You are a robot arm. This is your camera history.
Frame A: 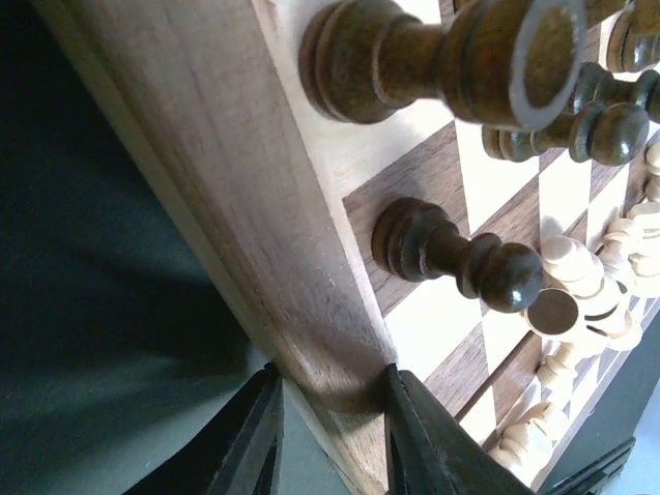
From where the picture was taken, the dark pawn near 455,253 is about 74 millimeters away.
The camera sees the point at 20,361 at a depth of 68 millimeters.
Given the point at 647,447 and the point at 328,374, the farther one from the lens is the point at 647,447.
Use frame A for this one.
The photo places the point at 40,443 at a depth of 74 millimeters.
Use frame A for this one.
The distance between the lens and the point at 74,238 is 69 millimeters.
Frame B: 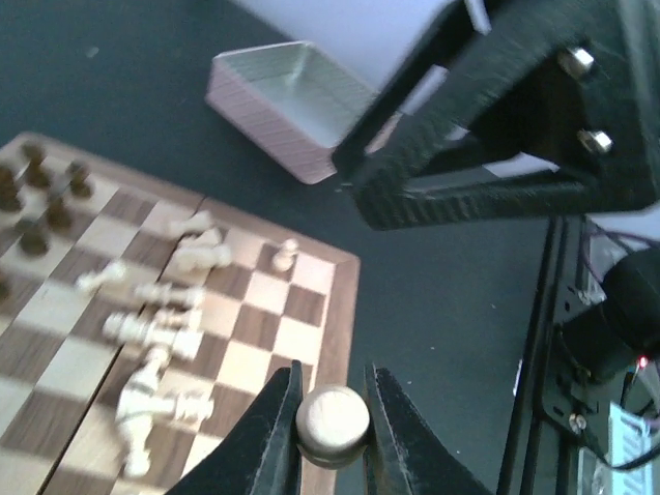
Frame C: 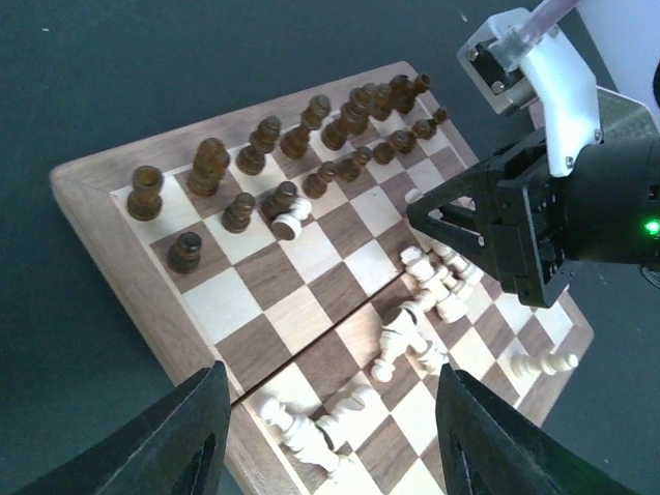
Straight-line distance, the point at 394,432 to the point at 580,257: 134 millimeters.
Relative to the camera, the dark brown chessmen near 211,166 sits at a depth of 200 millimeters.
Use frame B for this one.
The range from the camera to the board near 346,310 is 321 millimeters.
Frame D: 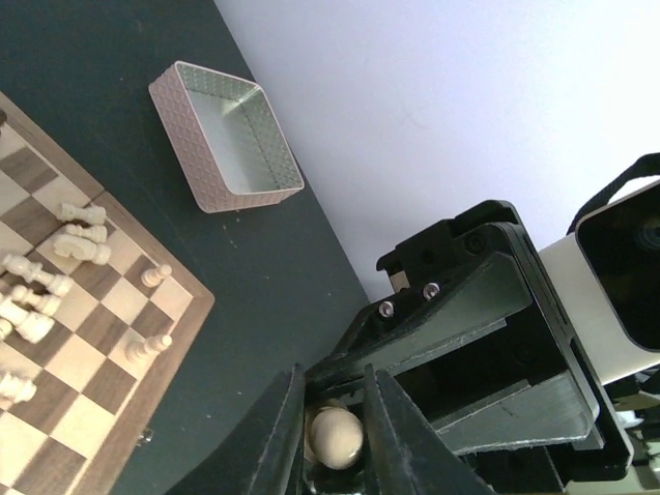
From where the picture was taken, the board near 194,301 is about 388 millimeters away.
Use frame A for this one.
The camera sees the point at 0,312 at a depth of 64 millimeters.
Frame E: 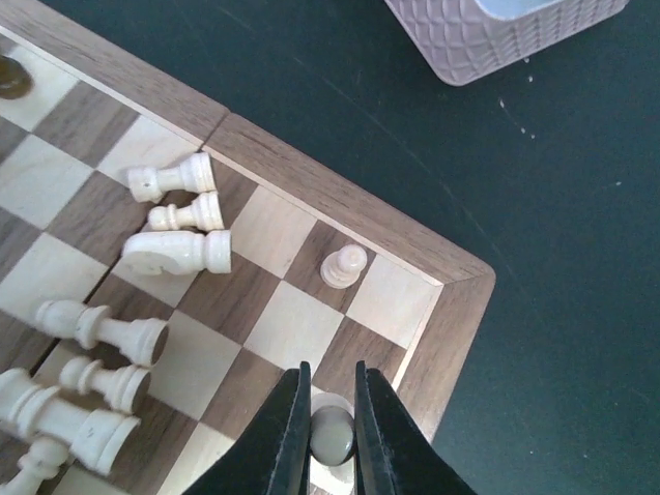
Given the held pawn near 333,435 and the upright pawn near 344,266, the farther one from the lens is the upright pawn.
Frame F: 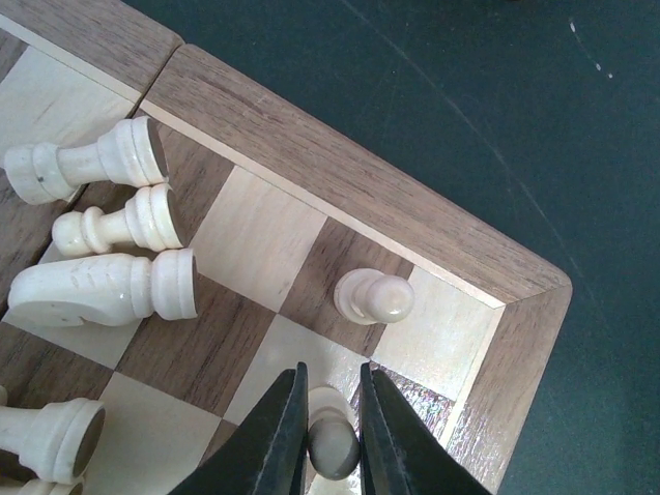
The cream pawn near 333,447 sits 83 millimeters from the camera.
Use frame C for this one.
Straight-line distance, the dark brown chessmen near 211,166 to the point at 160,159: 40 millimeters.
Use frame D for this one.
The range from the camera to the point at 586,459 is 136 millimeters.
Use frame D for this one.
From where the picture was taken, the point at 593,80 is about 570 millimeters away.
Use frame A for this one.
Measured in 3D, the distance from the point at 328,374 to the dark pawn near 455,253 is 33 millimeters.
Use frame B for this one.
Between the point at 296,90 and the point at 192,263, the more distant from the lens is the point at 296,90.
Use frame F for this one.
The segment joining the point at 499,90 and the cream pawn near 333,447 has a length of 147 millimeters.
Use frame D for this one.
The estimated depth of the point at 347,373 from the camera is 93 millimeters.
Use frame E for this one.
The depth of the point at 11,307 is 146 millimeters.
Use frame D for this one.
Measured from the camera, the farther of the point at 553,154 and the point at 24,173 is the point at 553,154.
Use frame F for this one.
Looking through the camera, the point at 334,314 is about 114 millimeters away.
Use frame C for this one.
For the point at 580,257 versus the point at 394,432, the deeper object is the point at 394,432.
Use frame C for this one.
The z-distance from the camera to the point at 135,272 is 195 millimeters.
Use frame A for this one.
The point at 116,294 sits 76 millimeters from the camera.
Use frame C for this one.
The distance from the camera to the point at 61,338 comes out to 193 millimeters.
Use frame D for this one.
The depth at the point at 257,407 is 71 millimeters.
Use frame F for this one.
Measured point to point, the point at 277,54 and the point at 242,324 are 95 millimeters apart.
